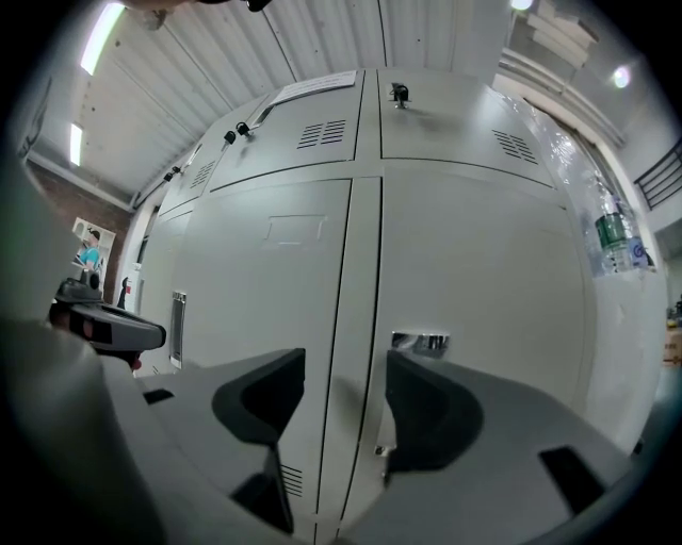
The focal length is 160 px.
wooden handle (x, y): not visible
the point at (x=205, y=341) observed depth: 0.150 meters
